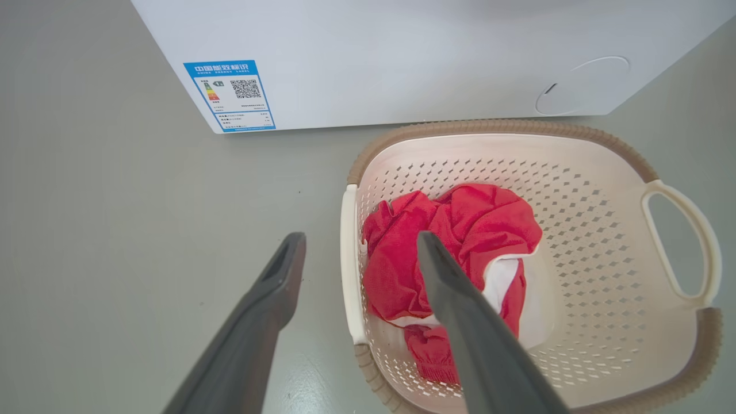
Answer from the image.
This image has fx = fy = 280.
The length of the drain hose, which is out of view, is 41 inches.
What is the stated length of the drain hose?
The stated length of the drain hose is 41 inches.
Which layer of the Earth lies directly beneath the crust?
The mantle lies directly beneath the Earth's crust.
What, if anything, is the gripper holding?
Nothing, as far as can be seen
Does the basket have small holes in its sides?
Yes, the sides of the basket are perforated with small holes.
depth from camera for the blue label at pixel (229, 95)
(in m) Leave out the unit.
0.306
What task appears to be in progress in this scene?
The task appears to be handling laundry, possibly by picking it up from a basket.
